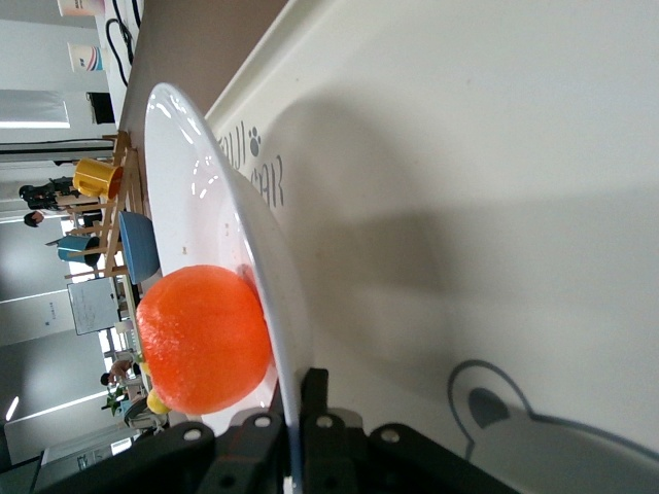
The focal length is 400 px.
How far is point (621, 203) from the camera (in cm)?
8.9
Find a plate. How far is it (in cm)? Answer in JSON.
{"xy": [211, 218], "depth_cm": 23.7}
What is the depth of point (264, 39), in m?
0.205
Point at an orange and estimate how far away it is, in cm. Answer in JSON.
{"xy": [202, 326], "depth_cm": 17.3}
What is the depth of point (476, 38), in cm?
11.3
